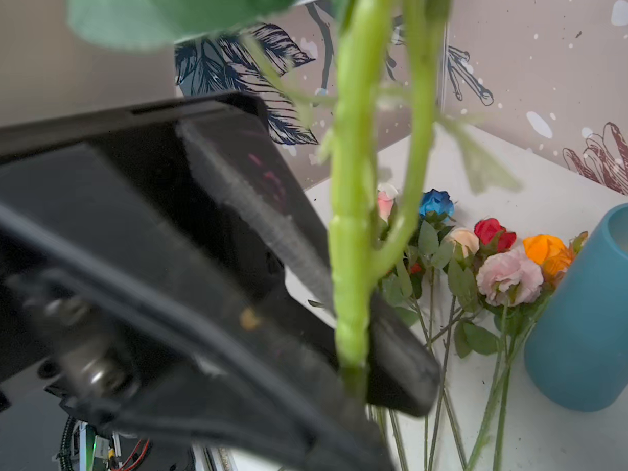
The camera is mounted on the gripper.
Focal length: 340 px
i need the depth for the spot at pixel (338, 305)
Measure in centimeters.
7.1 cm
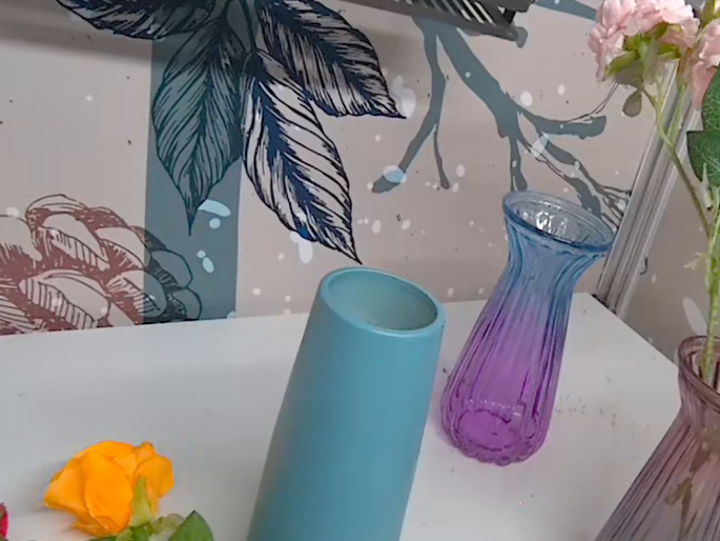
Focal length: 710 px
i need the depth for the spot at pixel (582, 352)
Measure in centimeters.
86.5 cm
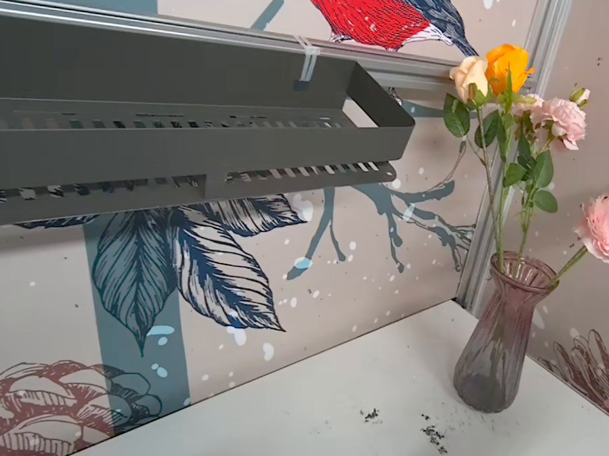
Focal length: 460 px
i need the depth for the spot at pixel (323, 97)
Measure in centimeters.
52.5 cm
